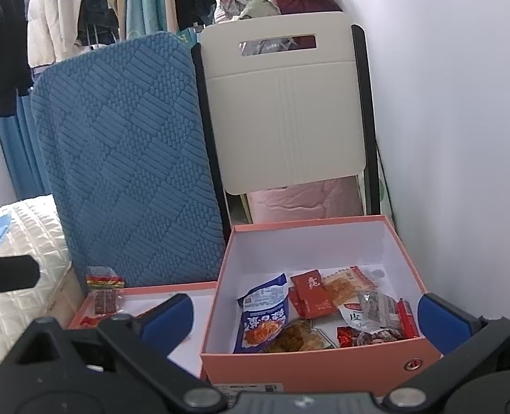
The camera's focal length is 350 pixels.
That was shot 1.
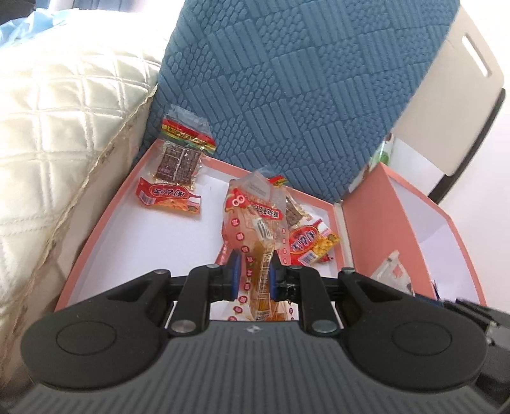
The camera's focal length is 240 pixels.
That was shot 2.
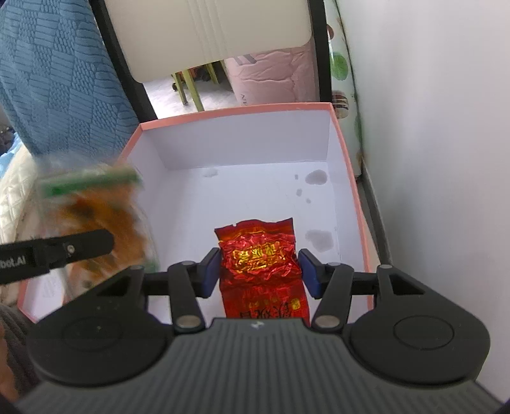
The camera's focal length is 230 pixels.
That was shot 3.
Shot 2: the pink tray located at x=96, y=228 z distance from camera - 0.21 meters
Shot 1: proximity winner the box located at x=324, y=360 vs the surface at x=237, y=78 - the box located at x=324, y=360
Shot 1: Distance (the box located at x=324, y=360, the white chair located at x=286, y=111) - 0.44 meters
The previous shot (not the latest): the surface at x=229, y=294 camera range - 0.10 meters
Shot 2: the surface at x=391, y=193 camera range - 0.34 meters
